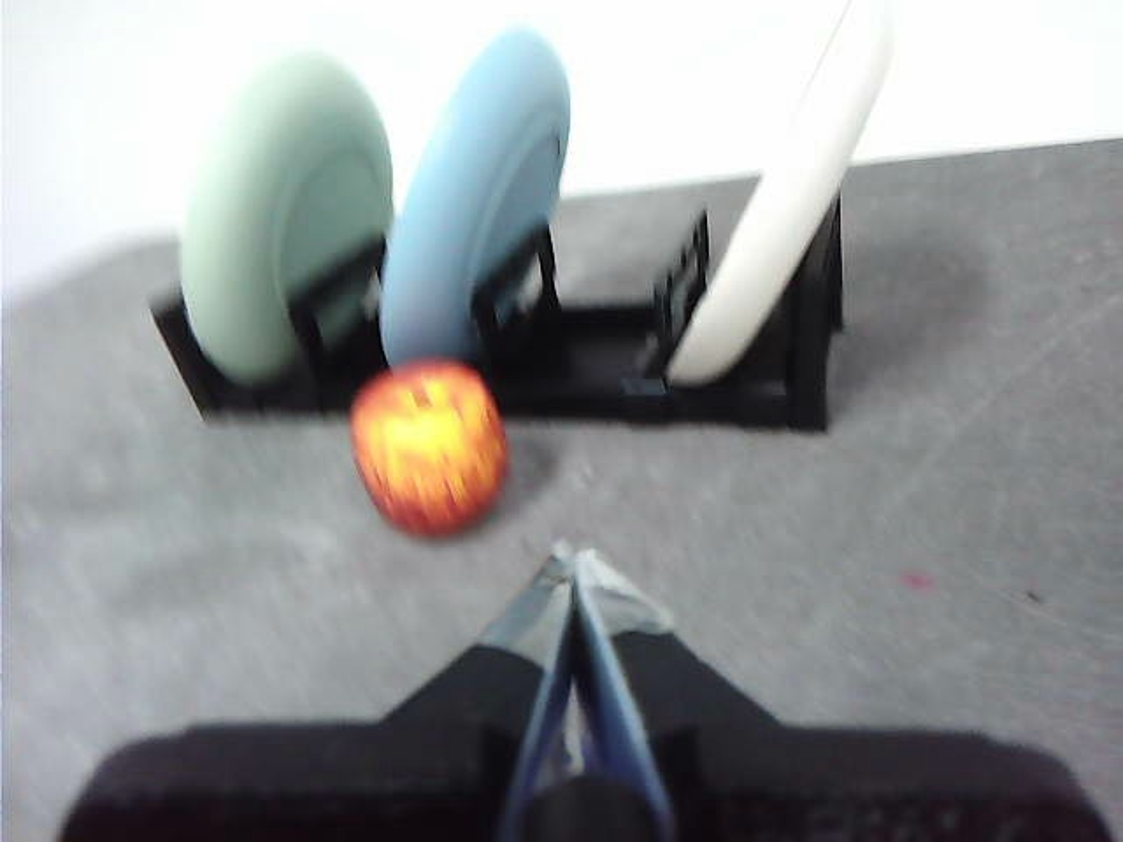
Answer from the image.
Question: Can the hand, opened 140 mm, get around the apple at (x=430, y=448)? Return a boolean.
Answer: true

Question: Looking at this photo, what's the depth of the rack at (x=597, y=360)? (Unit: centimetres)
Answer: 48.0 cm

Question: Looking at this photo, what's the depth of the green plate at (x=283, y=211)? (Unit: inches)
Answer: 16.6 in

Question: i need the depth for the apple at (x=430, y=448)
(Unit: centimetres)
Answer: 33.6 cm

